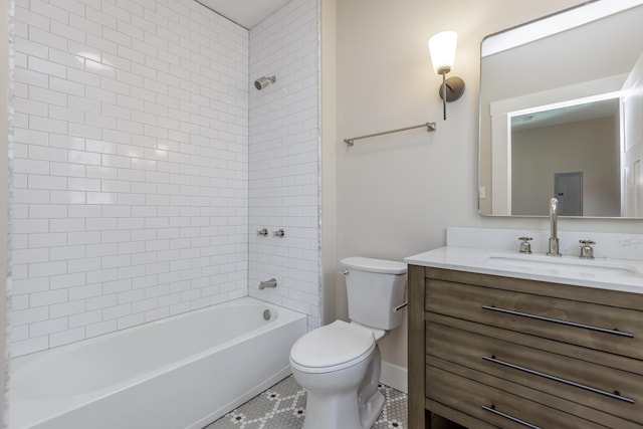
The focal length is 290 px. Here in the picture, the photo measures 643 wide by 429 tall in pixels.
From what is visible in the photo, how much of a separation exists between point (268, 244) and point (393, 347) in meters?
1.24

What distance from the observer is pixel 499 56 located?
1.51 meters

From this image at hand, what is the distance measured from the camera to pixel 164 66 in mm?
2072

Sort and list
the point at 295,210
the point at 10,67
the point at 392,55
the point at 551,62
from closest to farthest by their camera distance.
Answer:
the point at 10,67
the point at 551,62
the point at 392,55
the point at 295,210

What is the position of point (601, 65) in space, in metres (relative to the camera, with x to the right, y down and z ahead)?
(1.25, -0.66, 1.29)

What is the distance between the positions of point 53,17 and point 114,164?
82cm

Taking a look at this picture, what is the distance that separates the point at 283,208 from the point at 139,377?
4.54 ft

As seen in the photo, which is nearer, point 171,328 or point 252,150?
point 171,328

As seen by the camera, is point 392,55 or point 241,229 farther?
point 241,229

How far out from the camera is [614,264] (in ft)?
3.77

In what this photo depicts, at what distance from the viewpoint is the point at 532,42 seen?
143cm

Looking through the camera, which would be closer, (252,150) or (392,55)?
(392,55)

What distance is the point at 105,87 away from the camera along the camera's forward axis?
1800 mm

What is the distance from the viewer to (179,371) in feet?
4.84

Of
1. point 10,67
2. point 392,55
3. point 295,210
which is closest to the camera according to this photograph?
point 10,67

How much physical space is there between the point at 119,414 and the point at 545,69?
255 centimetres

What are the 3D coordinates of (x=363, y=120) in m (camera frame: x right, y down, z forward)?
(0.30, -0.67, 2.06)

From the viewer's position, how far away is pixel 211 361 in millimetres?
1604

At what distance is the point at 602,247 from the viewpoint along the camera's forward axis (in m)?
1.27

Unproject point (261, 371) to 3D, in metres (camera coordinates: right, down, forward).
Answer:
(-0.39, 1.02, 1.88)

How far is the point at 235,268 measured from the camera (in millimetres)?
2531

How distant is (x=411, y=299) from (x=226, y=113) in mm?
2084

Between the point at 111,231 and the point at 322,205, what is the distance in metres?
1.38
